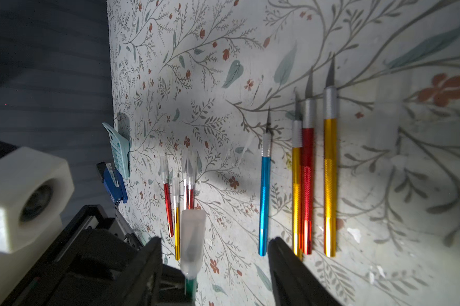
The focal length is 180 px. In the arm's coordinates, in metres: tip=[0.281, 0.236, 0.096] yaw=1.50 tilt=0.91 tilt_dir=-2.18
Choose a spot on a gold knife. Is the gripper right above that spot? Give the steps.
Gold knife: at (296, 194)
Where the gripper would land: (292, 206)
Offset right in the picture ≈ 0.007 m
Offset up in the picture ≈ 0.013 m
Picture right, in the arm's axes = (cos(yaw), sin(yaw)) = (cos(1.50), sin(1.50)) = (0.071, 0.997)
Picture up, in the arm's axes = (-sin(yaw), cos(yaw)) = (-0.997, 0.071)
Move = offset right × picture right + offset up × picture up = 0.007 × (0.071, 0.997) + 0.013 × (-0.997, 0.071) = (-0.012, 0.008) m
New position = tip + move = (0.281, 0.236) + (-0.012, 0.008) = (0.269, 0.244) m
Distance to move = √((-0.012)² + 0.008²) = 0.014 m
Lined up (within 0.02 m)? 0.014 < 0.02, so yes
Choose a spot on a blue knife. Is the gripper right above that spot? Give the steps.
Blue knife: at (265, 200)
Where the gripper would land: (292, 206)
Offset right in the picture ≈ -0.022 m
Offset up in the picture ≈ 0.000 m
Picture right, in the arm's axes = (cos(yaw), sin(yaw)) = (cos(1.50), sin(1.50)) = (0.071, 0.997)
Picture up, in the arm's axes = (-sin(yaw), cos(yaw)) = (-0.997, 0.071)
Move = offset right × picture right + offset up × picture up = -0.022 × (0.071, 0.997) + 0.000 × (-0.997, 0.071) = (-0.002, -0.022) m
New position = tip + move = (0.281, 0.236) + (-0.002, -0.022) = (0.279, 0.214) m
Distance to move = √((-0.002)² + (-0.022)²) = 0.022 m
Lined up (within 0.02 m)? 0.022 ≥ 0.02, so no
